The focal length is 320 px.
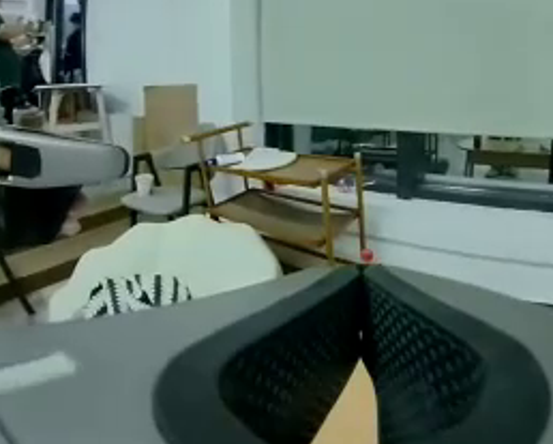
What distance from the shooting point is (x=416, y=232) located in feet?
4.305

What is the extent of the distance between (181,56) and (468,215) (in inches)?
73.69

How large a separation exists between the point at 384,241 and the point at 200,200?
884mm

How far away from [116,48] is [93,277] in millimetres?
2065

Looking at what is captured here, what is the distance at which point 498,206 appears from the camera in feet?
4.229

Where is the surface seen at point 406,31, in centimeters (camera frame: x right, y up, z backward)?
(53.5, 79.7, -113.9)

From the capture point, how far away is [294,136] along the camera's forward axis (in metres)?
2.096

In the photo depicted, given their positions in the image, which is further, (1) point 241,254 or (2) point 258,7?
(2) point 258,7

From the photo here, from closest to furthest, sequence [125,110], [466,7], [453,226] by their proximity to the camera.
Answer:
[466,7] < [453,226] < [125,110]

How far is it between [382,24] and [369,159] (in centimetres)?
83.0

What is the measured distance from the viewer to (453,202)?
55.84 inches

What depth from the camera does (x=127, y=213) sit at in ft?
7.409

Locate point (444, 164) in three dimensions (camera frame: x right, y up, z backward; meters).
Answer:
(0.905, 0.276, -1.604)

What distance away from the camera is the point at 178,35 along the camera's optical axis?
1.844 m

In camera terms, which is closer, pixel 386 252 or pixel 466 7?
pixel 466 7

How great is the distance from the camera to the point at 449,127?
120.6 cm

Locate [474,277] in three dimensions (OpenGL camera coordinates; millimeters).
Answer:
(770, -272, -1204)

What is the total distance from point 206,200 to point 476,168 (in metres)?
1.511

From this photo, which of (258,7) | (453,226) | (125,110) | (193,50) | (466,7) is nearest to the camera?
(466,7)

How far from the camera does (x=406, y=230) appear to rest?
134.6 cm

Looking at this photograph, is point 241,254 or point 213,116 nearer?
point 241,254

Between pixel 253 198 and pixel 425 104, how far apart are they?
0.918m

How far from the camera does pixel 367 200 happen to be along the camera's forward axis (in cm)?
159.8
